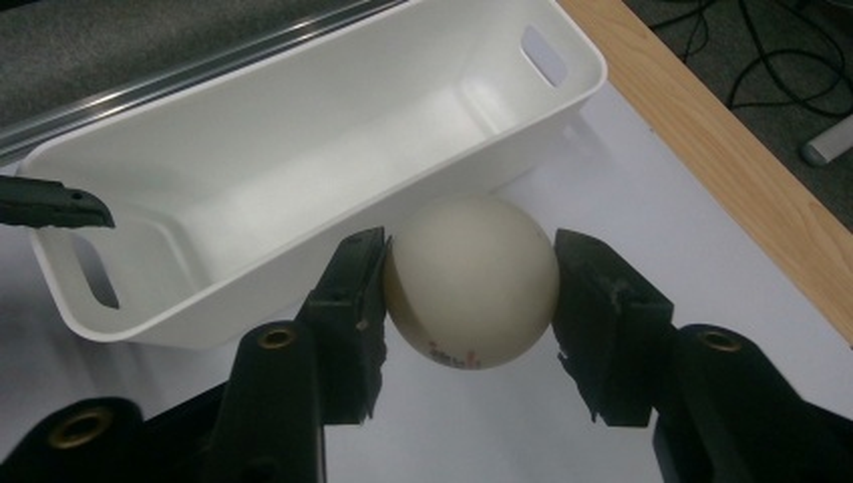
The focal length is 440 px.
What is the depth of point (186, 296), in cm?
25.8
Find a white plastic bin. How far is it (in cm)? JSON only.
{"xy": [302, 151], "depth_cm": 29.3}
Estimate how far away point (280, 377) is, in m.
0.061
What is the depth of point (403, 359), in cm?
26.4
